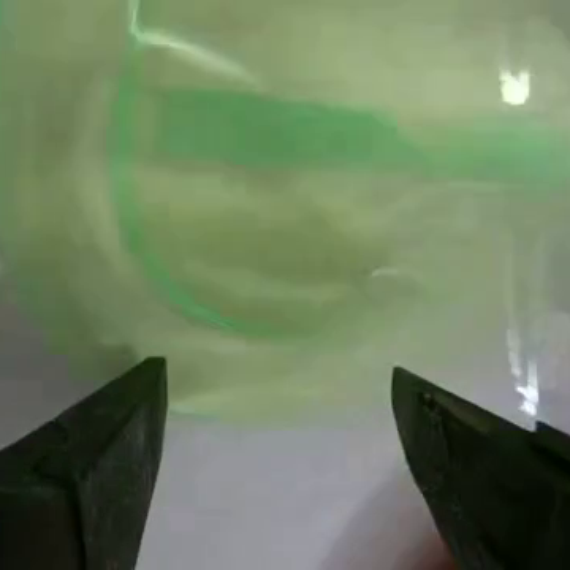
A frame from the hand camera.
Q1. How far forward until the jaws are level with the green plate @ (315, 238)?
A1. 4.7 centimeters

Q2. Along the tool's up/down axis, how far is the green plate @ (315, 238) from the gripper's pointing line?
A2. Up by 1.7 centimeters

Q3. Which direction and how far sideways to align the fingertips with the green plate @ (315, 238)?
A3. Right by 1.6 centimeters

